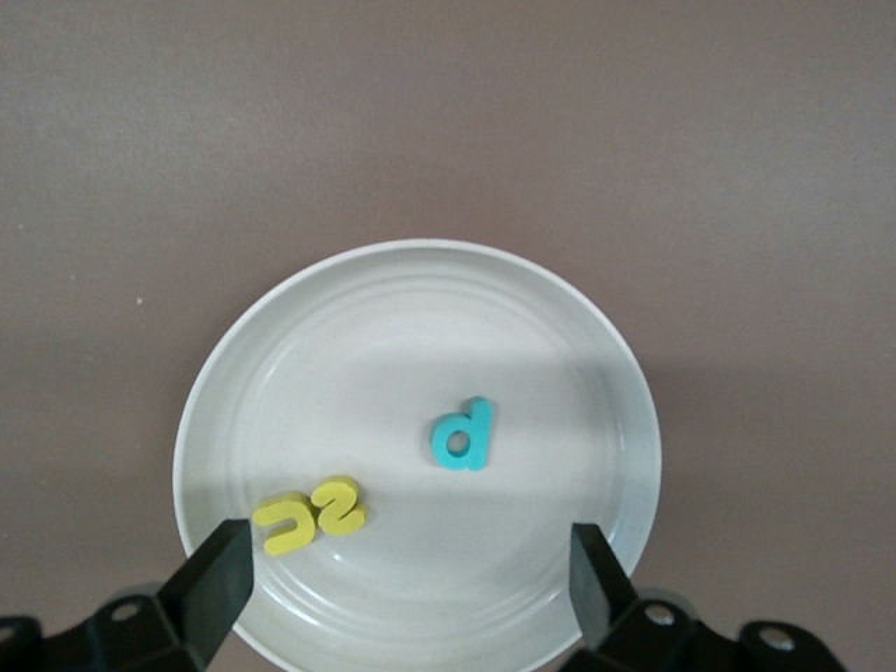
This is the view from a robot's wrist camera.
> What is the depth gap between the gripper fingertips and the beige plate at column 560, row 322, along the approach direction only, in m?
0.070
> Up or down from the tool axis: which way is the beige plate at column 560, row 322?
up
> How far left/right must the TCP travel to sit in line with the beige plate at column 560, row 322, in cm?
5.7 to the right
